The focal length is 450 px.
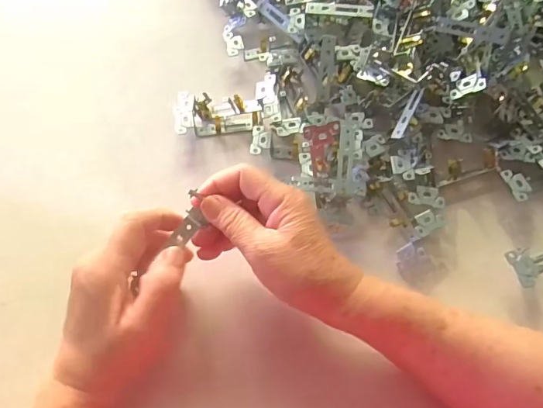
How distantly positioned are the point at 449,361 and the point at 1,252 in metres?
0.384

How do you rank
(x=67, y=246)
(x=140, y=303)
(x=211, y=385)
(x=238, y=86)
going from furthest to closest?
1. (x=238, y=86)
2. (x=67, y=246)
3. (x=211, y=385)
4. (x=140, y=303)

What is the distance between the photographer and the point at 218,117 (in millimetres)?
469

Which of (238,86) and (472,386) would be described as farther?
(238,86)

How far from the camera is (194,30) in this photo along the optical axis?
0.526m

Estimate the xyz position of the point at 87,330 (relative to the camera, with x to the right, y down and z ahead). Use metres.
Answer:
(-0.124, 0.085, 0.301)

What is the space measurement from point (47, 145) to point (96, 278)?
0.664 ft

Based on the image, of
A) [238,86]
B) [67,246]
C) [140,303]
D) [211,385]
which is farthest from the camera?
[238,86]

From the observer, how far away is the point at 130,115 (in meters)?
0.475

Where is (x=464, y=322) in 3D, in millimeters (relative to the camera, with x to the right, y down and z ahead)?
(134, 82, 325)

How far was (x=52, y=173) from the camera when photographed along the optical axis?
0.431 meters

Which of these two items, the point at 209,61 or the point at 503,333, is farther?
the point at 209,61

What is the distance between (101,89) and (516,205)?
1.436 feet

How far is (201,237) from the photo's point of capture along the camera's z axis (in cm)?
36.3

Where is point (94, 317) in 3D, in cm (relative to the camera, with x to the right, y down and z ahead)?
(-12.0, 7.6, 30.1)

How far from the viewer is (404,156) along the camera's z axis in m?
0.438

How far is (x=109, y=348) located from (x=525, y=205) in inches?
15.36

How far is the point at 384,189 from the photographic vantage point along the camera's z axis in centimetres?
43.8

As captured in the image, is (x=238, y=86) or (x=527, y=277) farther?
(x=238, y=86)

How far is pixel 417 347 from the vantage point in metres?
0.316

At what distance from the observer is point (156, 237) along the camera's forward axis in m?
0.348

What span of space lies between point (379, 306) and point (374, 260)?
0.368 feet

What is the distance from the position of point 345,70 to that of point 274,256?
0.257 meters
